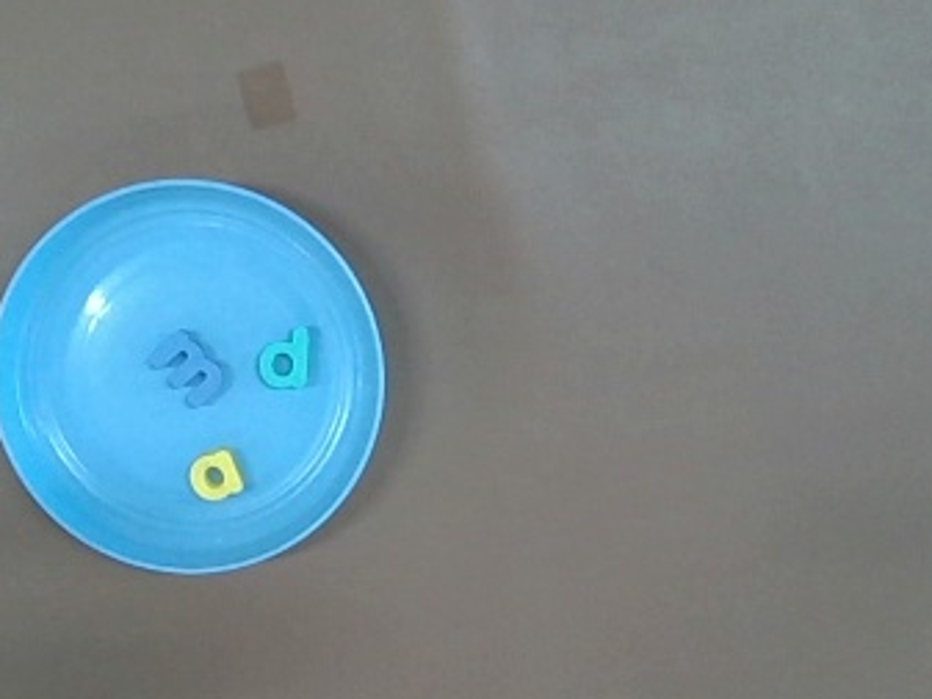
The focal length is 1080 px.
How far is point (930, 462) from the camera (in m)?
0.558
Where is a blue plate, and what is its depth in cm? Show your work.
Location: (183, 338)
Opposite edges: (186, 180), (186, 573)
Size in the image = 573 - 180 = 393 px
True size ≈ 19.9 cm
Depth = focal length * true size / size in the image = 1080 * 19.9 / 393 = 54.7 cm
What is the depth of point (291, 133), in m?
0.540
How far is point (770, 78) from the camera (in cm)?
53.2
